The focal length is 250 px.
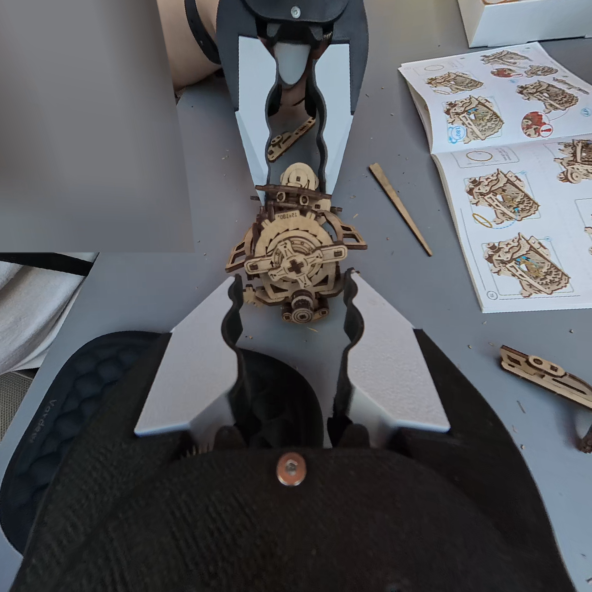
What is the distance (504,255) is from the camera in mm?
176

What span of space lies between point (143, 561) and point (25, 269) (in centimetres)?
27.5

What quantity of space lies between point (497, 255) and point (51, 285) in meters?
0.368

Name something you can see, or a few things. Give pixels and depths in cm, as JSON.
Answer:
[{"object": "white box", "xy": [519, 22], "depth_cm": 25.9}, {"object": "slotted wooden strip", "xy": [544, 375], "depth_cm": 13.5}]

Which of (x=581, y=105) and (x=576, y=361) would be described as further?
(x=581, y=105)

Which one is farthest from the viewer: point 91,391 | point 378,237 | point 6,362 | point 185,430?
point 6,362

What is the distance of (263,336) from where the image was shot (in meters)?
0.177

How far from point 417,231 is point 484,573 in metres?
0.191

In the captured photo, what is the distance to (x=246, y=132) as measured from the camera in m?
0.176

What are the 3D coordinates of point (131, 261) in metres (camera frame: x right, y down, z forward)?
(-0.147, -0.030, 0.221)

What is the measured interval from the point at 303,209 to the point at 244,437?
138mm

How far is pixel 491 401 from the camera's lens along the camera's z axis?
14.3 cm

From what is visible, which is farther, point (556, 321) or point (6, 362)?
point (6, 362)

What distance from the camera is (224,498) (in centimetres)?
4.6

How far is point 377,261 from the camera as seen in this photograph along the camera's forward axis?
0.189m

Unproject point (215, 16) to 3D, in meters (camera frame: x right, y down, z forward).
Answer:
(-0.068, -0.237, 0.211)

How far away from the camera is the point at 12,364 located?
9.43 inches

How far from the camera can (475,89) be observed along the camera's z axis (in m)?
0.230
